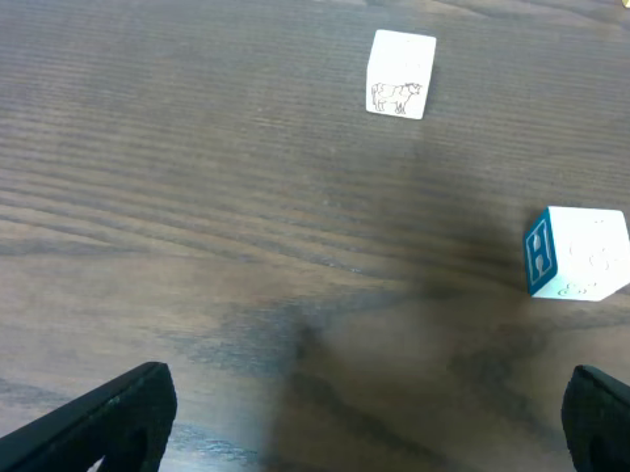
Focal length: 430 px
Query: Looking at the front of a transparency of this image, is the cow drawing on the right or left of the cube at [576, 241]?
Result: Left.
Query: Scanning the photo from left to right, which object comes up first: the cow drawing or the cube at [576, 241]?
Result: The cow drawing.
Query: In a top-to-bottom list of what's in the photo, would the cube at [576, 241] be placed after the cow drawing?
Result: Yes.
